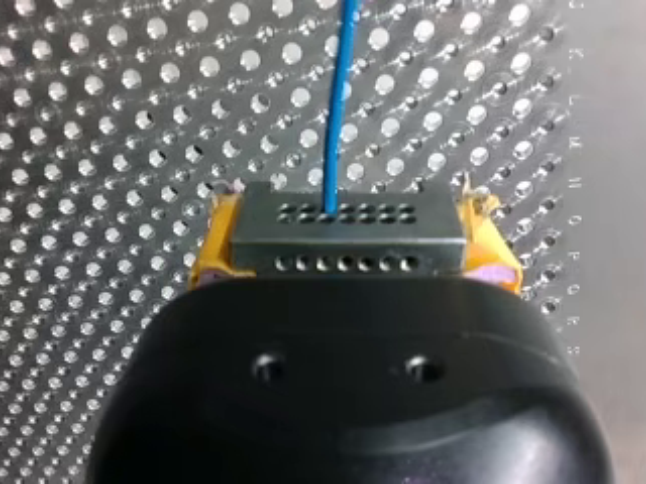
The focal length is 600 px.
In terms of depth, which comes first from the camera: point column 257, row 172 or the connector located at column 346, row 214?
the connector located at column 346, row 214

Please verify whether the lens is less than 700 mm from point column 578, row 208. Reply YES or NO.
YES

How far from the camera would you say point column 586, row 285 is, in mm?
around 314 mm

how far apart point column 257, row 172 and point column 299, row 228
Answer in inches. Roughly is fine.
around 8 in

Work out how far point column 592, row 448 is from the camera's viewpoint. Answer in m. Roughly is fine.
around 0.07 m

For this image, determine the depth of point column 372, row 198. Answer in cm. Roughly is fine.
around 12 cm

